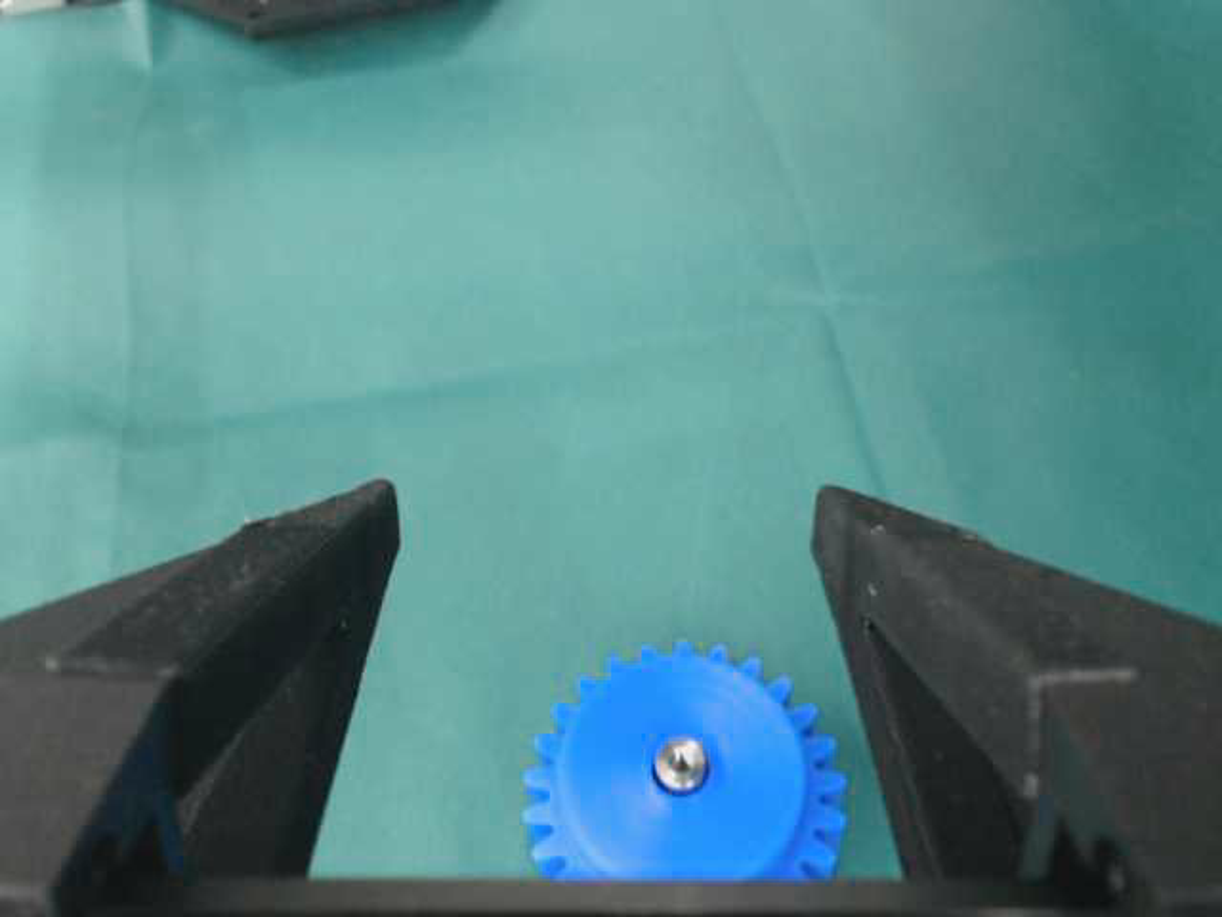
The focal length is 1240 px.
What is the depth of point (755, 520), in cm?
37.9
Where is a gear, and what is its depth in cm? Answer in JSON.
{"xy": [680, 767], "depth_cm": 29.1}
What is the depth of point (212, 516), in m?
0.396
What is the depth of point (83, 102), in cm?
50.9
